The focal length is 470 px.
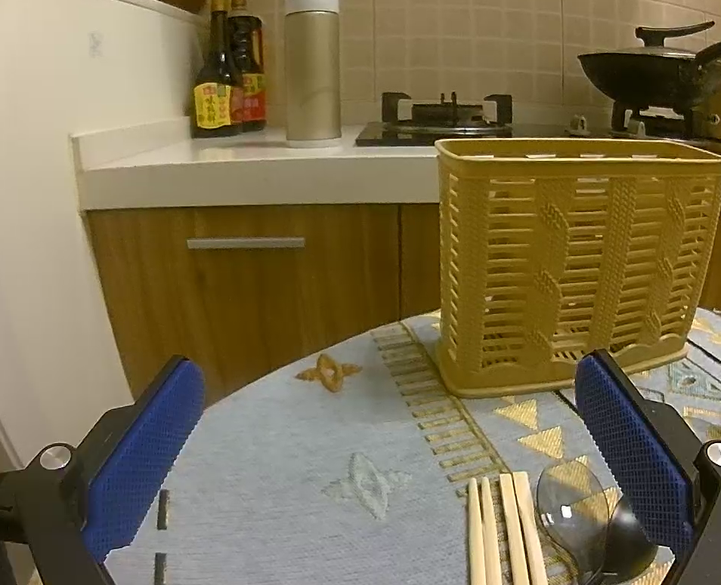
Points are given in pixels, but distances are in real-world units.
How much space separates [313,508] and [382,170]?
35.2cm

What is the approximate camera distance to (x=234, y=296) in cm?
55.2

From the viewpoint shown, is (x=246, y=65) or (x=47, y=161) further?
(x=246, y=65)

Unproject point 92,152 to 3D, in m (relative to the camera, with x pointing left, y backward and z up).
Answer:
(0.344, -0.500, 0.165)

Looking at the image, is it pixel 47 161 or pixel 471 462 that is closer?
pixel 471 462

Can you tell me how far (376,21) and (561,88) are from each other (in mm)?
463

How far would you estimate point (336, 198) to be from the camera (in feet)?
1.589

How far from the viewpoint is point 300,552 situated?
185 mm

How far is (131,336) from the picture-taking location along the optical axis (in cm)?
59.3

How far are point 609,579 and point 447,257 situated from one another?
196mm

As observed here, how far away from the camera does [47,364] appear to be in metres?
0.445

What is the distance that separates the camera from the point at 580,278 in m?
0.243

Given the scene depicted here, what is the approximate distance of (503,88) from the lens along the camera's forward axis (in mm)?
955

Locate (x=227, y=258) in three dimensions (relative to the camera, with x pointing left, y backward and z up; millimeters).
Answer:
(156, -531, 37)

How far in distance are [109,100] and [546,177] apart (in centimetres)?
59.1

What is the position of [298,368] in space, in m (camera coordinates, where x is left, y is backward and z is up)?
(0.043, -0.319, -0.053)

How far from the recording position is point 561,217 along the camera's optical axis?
22.5 cm

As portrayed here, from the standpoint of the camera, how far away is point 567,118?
3.183ft

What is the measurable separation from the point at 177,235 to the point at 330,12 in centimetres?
33.2

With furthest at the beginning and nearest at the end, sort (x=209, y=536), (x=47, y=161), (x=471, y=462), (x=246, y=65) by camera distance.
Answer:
(x=246, y=65) > (x=47, y=161) > (x=471, y=462) > (x=209, y=536)

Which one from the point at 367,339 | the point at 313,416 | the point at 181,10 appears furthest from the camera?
the point at 181,10

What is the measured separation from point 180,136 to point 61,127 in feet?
1.087

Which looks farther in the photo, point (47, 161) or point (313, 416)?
point (47, 161)
